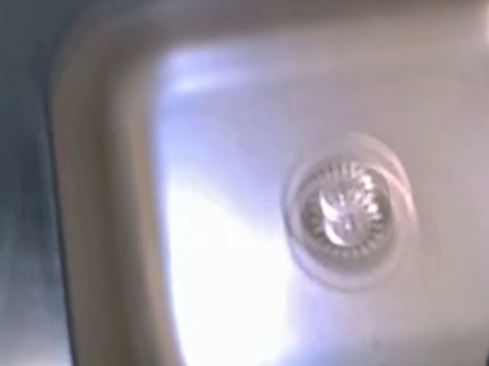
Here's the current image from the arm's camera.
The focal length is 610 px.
Which image half, left or right, should the arm drop a lid in so it is on the other side from the drain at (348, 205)?

left

To put the drain at the image centre by sliding the object itself, should it move left or right?

left

